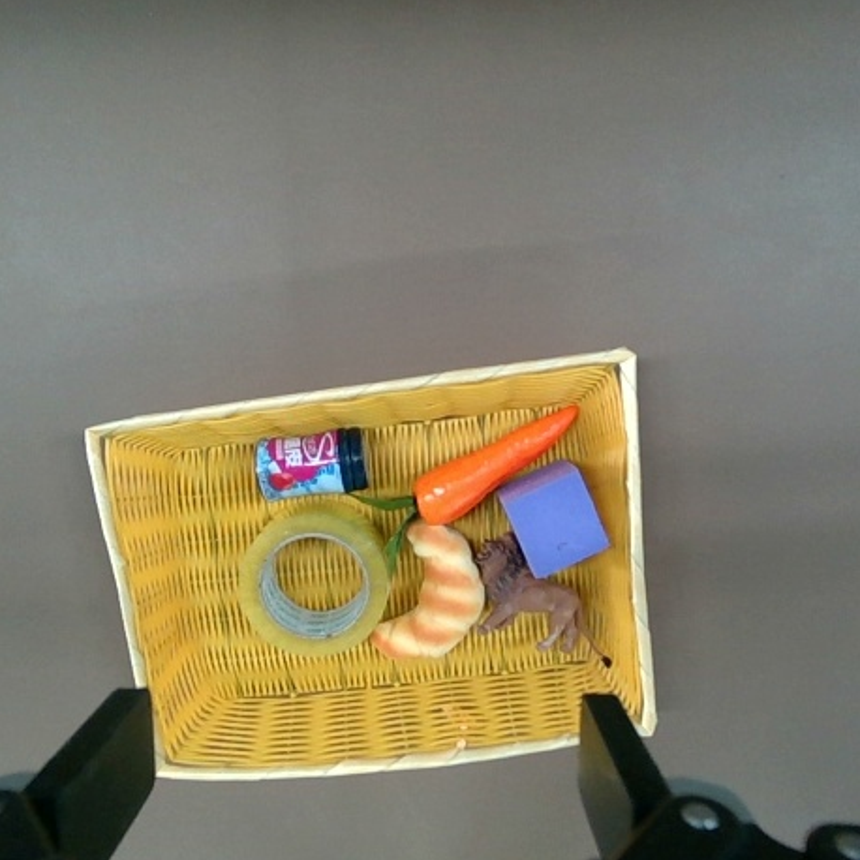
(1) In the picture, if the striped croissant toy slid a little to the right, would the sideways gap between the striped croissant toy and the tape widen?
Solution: yes
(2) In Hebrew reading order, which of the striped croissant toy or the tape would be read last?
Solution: the tape
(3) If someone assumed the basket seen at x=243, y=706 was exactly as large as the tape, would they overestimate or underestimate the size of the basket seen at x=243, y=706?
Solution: underestimate
